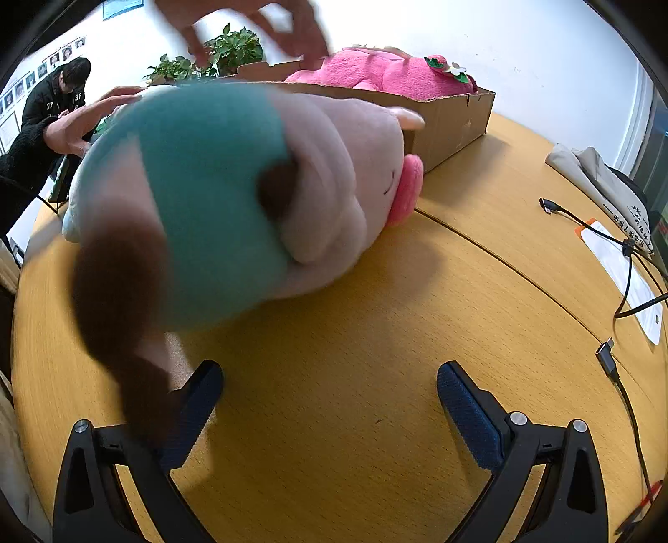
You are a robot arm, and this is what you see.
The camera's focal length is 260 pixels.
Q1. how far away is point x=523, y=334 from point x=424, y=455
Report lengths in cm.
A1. 9.3 centimeters

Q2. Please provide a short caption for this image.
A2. A plush toy above a wooden table in front of a two-jawed gripper.

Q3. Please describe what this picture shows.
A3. A plush toy in pink, teal and brown is in front of a robotic gripper above a wooden table, with a cardboard box holding a bright pink plush item behind it.

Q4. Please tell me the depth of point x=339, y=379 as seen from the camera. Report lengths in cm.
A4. 11.1 centimeters

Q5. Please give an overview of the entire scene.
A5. A light wooden table holds an open cardboard box with a bright pink plush item inside, while black cables, a white flat object and a grey fabric item lie to the right. A pink and teal plush toy is in front of the camera, with human hands near it and two black gripper jaws with dark blue pads at the bottom. In the background there are green plants, a white wall and a person in dark clothing.

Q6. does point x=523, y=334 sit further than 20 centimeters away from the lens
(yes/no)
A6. no

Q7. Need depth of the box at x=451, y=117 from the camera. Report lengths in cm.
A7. 18.0 centimeters

